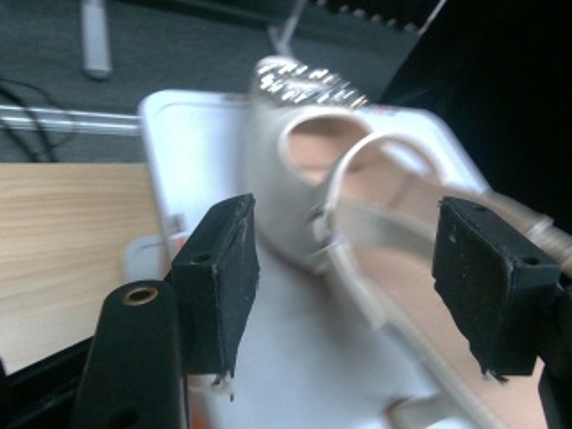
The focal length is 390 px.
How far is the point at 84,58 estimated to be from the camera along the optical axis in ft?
4.262

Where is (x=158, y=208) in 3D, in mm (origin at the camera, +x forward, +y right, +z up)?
(184, -59, 3)

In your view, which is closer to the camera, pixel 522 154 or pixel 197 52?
pixel 522 154

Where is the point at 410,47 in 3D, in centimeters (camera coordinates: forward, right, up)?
(243.2, 79.9, 107.1)

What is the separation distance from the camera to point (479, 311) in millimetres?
76

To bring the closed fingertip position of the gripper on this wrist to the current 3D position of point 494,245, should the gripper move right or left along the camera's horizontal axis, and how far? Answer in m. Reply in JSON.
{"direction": "right", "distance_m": 0.023}

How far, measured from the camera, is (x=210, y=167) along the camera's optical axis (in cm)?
20.1

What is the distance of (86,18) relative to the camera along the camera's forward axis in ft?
4.588

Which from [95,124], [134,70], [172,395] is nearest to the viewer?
[172,395]

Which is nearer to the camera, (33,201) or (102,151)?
(33,201)

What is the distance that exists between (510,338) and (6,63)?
4.913 ft

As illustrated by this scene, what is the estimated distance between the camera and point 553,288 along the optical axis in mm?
66

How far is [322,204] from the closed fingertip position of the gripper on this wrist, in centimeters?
3.3

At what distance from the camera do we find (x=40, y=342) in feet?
0.929

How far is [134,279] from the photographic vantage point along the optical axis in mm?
322

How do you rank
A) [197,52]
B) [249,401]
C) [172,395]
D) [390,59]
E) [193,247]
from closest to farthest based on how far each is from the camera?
[172,395] < [193,247] < [249,401] < [197,52] < [390,59]

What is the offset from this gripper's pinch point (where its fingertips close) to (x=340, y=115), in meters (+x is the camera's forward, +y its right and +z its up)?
(0.087, 0.011, 0.059)

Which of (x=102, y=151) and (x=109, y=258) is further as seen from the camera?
(x=102, y=151)

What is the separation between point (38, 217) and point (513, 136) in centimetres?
119.6

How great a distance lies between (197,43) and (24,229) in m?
1.474

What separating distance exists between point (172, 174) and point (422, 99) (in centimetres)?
141.1

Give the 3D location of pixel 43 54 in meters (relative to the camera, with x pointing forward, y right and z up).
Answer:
(1.272, -0.763, 0.506)

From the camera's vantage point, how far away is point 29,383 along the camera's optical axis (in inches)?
2.49

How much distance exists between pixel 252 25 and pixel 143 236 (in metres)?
1.753

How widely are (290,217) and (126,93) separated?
1314 millimetres

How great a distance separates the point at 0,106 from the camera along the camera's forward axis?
1100mm

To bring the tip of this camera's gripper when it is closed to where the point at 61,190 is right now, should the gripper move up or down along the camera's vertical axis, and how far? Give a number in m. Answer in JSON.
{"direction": "up", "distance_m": 0.029}
